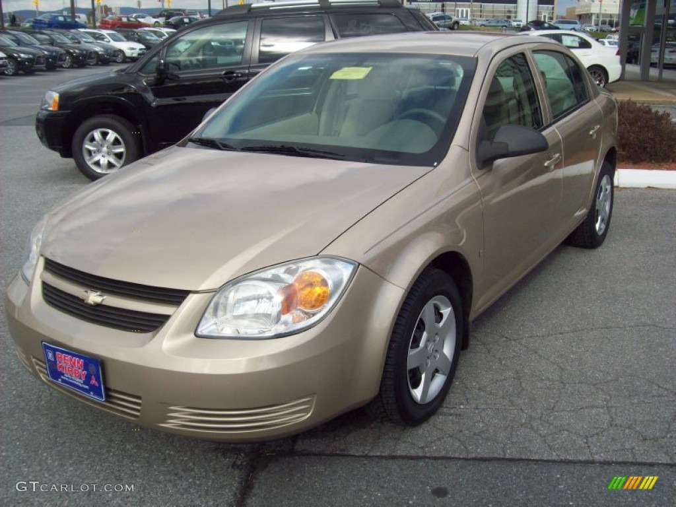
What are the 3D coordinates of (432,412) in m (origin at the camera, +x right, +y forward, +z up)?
(0.42, 3.14, -0.70)

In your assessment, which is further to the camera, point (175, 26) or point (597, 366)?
point (175, 26)

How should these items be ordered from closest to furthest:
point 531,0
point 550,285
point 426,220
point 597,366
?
point 426,220
point 597,366
point 550,285
point 531,0

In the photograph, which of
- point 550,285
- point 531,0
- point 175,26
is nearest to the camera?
point 550,285

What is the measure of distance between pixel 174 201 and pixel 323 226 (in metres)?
0.74

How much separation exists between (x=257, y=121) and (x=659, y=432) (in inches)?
99.8

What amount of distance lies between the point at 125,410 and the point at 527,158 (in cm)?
247

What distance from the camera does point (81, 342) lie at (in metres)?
2.60

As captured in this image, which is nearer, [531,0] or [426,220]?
[426,220]

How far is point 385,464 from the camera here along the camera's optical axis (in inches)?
112

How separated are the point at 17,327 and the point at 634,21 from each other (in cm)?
2556

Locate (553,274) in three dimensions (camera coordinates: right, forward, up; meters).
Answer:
(1.53, 5.05, -0.15)

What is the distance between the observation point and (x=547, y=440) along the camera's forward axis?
2984mm

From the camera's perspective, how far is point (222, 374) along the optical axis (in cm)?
241

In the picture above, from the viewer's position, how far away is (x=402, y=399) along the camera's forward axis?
2893mm

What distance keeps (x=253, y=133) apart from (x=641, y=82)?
20.5 m

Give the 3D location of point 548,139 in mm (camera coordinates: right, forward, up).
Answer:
(1243, 4207, 673)

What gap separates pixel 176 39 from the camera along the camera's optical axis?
8.05 meters

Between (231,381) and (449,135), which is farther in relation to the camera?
(449,135)

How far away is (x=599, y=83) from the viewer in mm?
18500

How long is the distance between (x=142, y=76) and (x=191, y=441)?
5969 mm

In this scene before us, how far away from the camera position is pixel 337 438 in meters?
3.03

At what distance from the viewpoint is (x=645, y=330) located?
408cm
